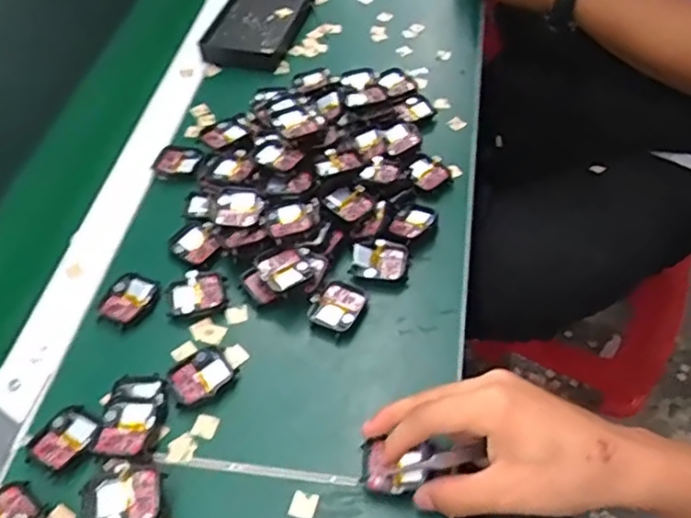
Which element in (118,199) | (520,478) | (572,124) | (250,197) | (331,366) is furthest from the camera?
(572,124)

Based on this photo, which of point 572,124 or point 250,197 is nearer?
point 250,197

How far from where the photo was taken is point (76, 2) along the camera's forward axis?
5.913 ft

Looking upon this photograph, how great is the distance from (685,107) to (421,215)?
0.354m

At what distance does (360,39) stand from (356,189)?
270 millimetres

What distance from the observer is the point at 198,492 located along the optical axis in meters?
0.417

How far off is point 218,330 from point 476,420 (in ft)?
0.729

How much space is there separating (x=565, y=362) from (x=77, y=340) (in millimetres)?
1014

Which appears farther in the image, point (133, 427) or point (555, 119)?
point (555, 119)

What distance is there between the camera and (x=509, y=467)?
358mm

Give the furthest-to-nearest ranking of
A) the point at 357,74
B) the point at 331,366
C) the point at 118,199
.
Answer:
the point at 357,74 → the point at 118,199 → the point at 331,366

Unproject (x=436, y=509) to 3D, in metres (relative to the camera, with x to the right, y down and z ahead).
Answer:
(0.055, 0.151, 0.381)

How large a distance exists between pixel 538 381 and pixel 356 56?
82.4cm

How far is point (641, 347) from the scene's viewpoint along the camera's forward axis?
1.301 metres

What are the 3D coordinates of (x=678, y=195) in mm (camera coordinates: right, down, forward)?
(399, -77, 741)

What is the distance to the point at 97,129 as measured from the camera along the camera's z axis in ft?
3.077

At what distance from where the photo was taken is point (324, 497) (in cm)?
40.9

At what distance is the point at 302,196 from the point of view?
0.529 metres

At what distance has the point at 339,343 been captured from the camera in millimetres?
485

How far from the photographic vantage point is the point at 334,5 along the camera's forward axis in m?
0.795

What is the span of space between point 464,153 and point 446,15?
0.249 metres

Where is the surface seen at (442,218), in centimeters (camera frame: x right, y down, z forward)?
(8.4, -3.6, 54.8)

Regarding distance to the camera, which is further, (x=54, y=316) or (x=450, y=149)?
(x=450, y=149)
